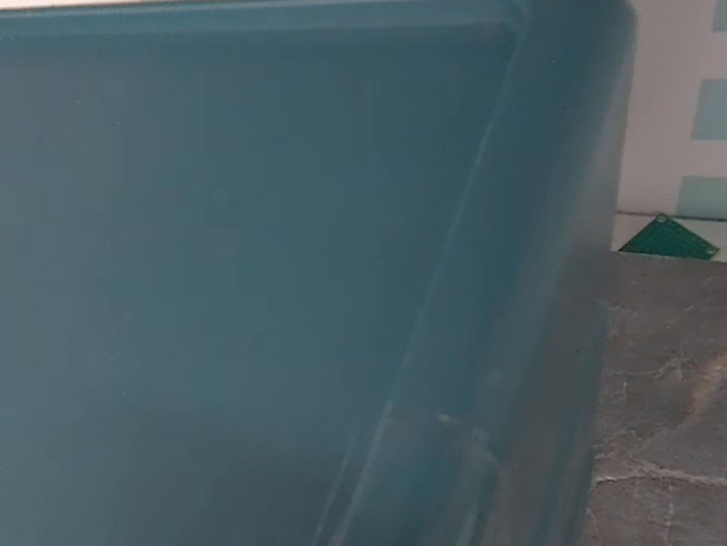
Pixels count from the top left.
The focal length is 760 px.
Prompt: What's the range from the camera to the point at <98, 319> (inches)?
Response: 4.8

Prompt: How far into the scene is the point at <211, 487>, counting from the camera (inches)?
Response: 4.0

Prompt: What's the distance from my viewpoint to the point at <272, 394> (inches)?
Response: 4.2

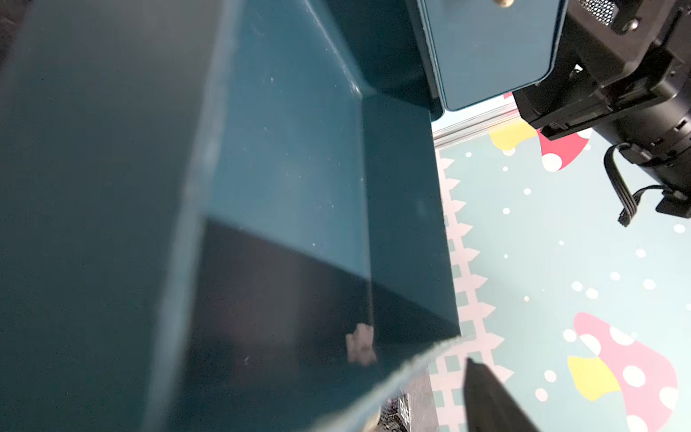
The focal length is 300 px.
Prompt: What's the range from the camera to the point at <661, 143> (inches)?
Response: 7.3

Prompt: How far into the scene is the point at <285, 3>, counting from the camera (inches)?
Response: 5.9

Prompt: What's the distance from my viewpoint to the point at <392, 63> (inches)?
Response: 8.3

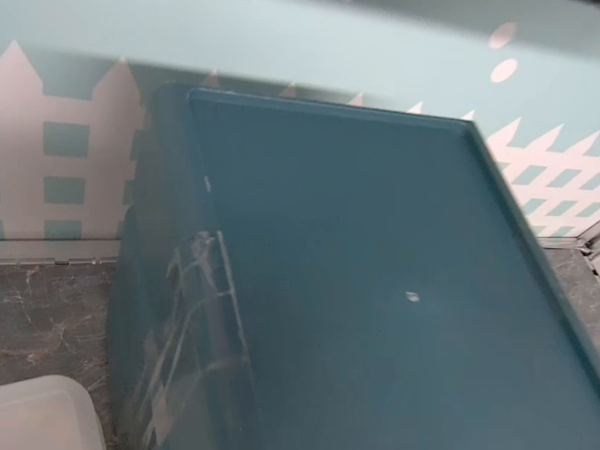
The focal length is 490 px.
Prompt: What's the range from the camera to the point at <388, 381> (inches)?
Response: 7.1

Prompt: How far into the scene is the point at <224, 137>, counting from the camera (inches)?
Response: 8.5

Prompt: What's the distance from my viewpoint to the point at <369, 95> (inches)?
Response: 16.5

